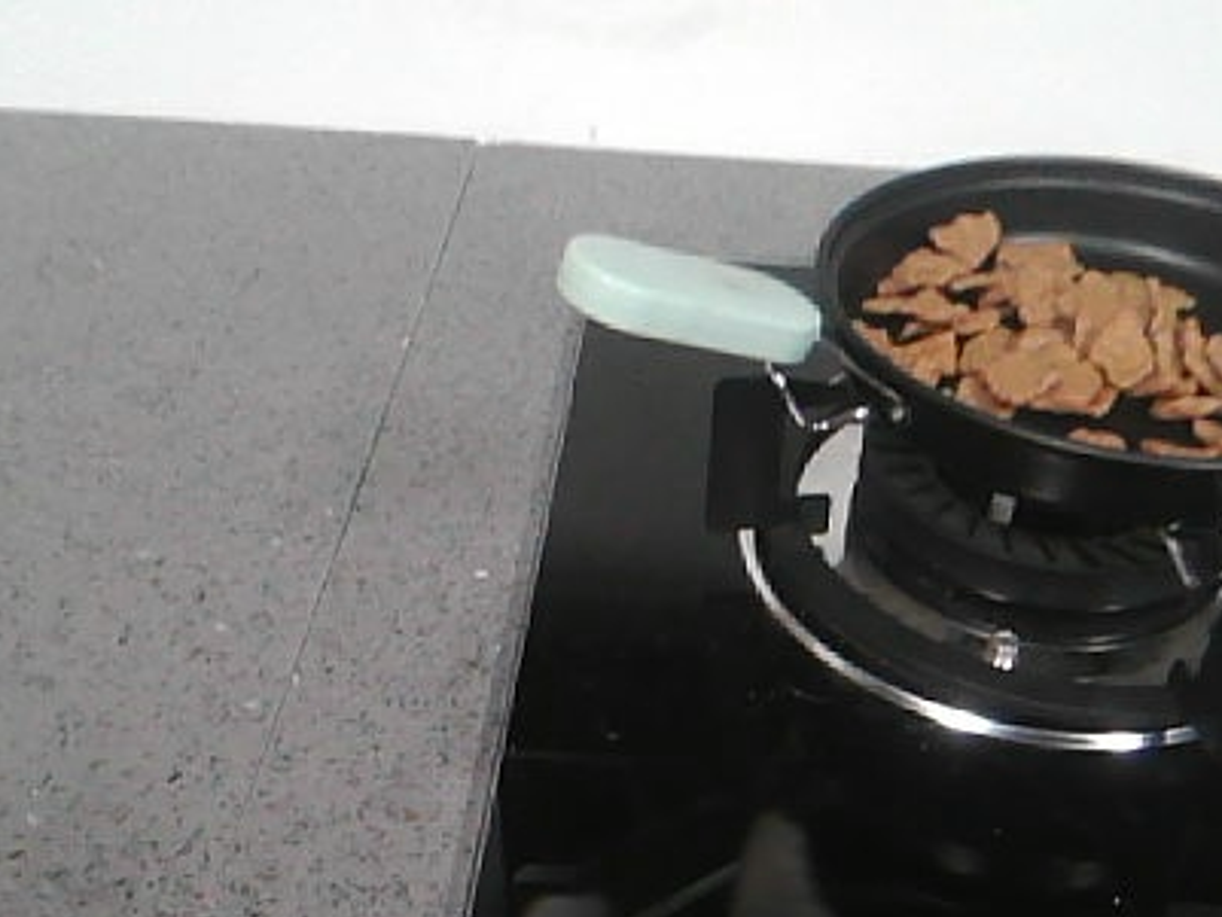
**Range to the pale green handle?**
12.4 inches

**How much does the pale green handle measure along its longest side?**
2.5 inches

